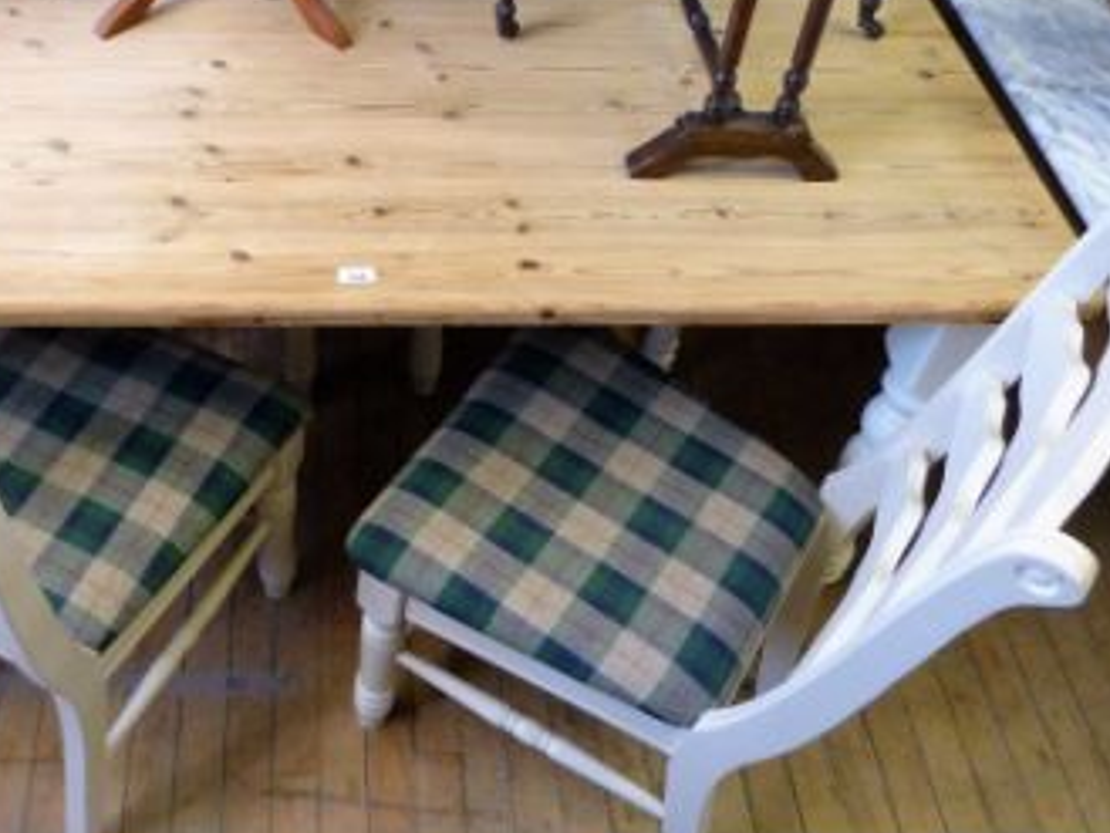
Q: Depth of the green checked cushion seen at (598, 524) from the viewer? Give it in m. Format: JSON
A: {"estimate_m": 1.6}
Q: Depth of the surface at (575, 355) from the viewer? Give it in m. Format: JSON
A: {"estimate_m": 1.7}
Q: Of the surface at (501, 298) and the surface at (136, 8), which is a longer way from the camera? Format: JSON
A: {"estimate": "surface at (136, 8)"}
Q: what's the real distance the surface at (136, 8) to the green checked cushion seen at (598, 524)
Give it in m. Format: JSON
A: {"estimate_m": 0.8}
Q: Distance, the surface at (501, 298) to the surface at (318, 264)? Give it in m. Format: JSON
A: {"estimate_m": 0.2}
